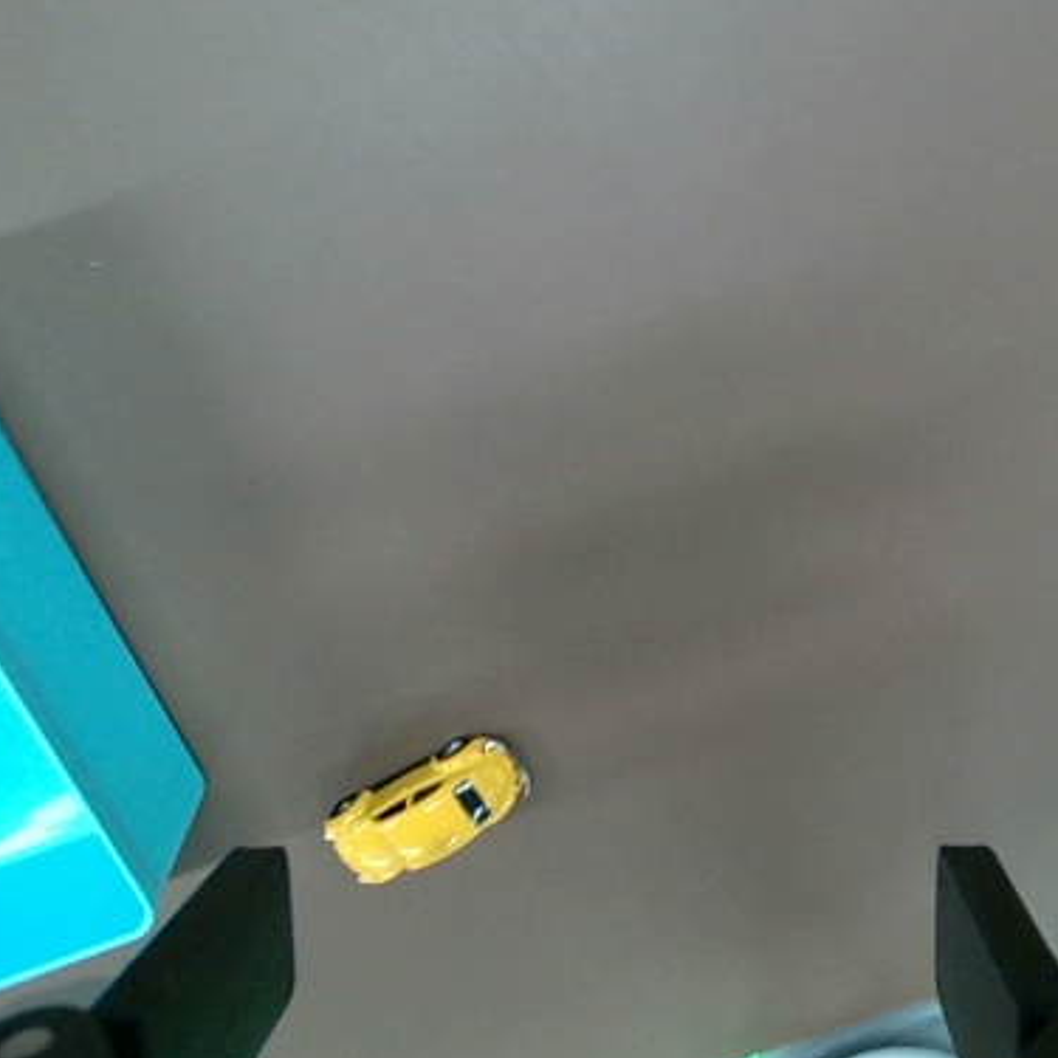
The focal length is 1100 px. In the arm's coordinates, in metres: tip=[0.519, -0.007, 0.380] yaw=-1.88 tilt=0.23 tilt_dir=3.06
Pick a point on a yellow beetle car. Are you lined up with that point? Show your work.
Yellow beetle car: pixel (404, 822)
Where the gripper would land: (621, 340)
Gap right in the picture ≈ -0.118 m
Gap up in the picture ≈ -0.236 m
Picture right, in the arm's axes = (cos(yaw), sin(yaw)) = (cos(-1.88), sin(-1.88)) = (-0.304, -0.953)
Picture up, in the arm's axes = (-sin(yaw), cos(yaw)) = (0.953, -0.304)
Move = gap right × picture right + gap up × picture up = -0.118 × (-0.304, -0.953) + (-0.236) × (0.953, -0.304) = (-0.189, 0.184) m
Target = tip + move = (0.519, -0.007) + (-0.189, 0.184) = (0.330, 0.177) m
Distance to move = √((-0.189)² + 0.184²) = 0.264 m
Lined up (within 0.02 m)? 0.264 ≥ 0.02, so no
